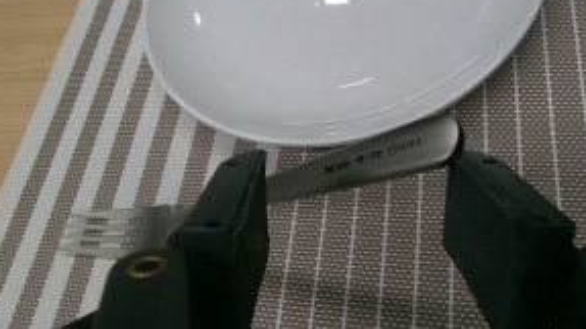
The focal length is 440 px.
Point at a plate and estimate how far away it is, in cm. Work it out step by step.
Position in the image: (344, 11)
Opposite edges: (145, 27), (527, 27)
Apparent size = 527 - 145 = 382 px
Real size ~ 18.2 cm
Depth = focal length * real size / apparent size = 440 * 18.2 / 382 = 21.0 cm
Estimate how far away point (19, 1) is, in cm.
29.1
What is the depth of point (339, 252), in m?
0.177
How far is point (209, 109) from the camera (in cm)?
20.1
